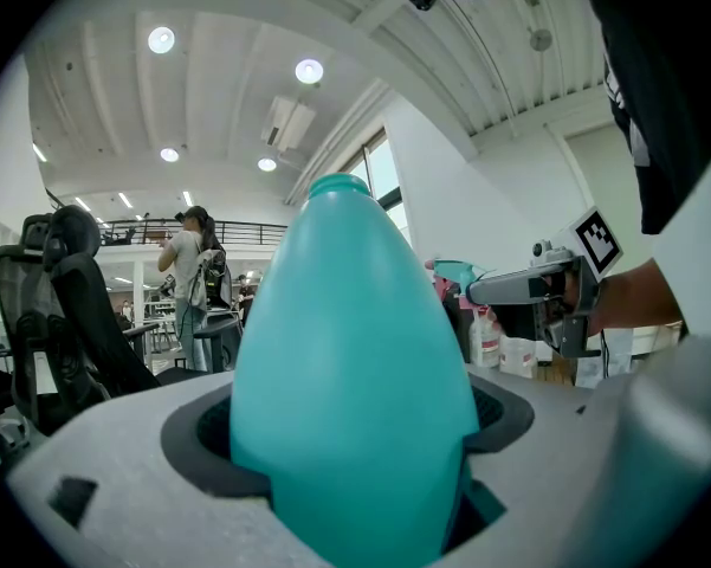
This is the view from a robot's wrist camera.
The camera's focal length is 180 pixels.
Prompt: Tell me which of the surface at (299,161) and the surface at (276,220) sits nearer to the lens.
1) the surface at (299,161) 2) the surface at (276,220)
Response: 1) the surface at (299,161)

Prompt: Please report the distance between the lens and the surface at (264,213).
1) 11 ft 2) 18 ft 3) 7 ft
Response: 2) 18 ft

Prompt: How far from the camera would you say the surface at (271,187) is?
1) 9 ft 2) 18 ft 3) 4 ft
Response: 2) 18 ft

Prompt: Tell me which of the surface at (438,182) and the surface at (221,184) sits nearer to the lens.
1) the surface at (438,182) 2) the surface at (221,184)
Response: 1) the surface at (438,182)

